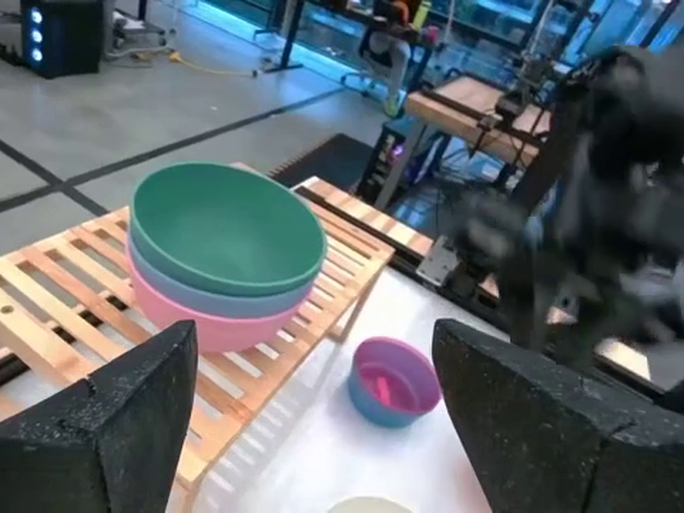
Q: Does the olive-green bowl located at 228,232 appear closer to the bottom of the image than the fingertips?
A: no
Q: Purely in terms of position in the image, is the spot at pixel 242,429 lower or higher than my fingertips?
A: lower
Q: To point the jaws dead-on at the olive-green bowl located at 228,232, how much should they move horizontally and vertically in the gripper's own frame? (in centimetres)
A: left by 5.1 cm and down by 5.8 cm
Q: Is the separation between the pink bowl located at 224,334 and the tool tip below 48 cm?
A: yes
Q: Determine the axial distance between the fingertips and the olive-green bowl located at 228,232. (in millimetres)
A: around 288 mm
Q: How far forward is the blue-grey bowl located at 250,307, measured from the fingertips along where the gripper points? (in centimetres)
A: around 18.6 cm
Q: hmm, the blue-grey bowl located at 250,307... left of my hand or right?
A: left
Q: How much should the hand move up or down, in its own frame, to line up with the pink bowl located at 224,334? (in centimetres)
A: down by 10.5 cm
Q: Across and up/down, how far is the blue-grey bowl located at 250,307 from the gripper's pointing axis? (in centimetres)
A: left by 2.8 cm and down by 7.9 cm
